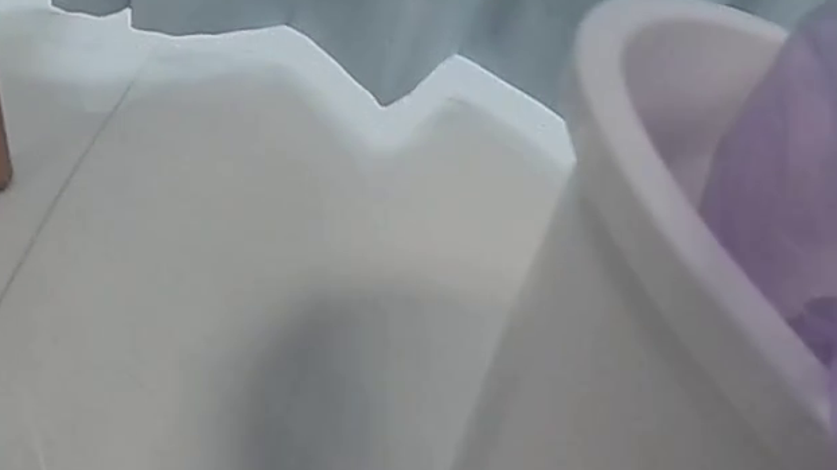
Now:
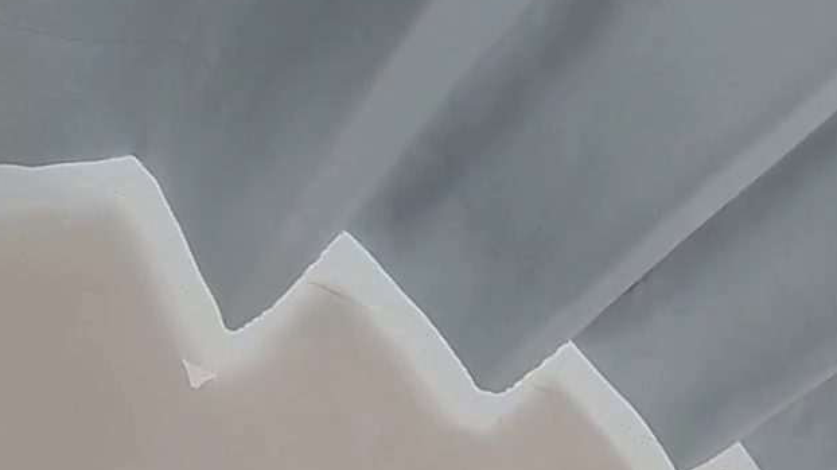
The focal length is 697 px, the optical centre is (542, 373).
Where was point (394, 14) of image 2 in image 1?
out of view
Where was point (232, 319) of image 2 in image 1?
[382, 99]
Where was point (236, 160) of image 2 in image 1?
out of view
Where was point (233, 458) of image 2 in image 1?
[398, 193]
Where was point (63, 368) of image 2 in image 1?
[264, 149]
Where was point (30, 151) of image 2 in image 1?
[213, 23]
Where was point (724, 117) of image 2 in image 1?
out of view
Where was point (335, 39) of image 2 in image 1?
out of view
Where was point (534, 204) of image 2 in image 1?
out of view
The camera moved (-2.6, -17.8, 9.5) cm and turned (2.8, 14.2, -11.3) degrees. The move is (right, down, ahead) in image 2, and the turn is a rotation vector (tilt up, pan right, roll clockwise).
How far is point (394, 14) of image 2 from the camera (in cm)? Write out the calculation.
Match in image 1: out of view, so can't triangulate
Depth by eye: about 26.4 cm
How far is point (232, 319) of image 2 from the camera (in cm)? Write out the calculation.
Match in image 1: (382, 99)
Lens distortion: too large to triangulate
Depth by eye: about 36.3 cm
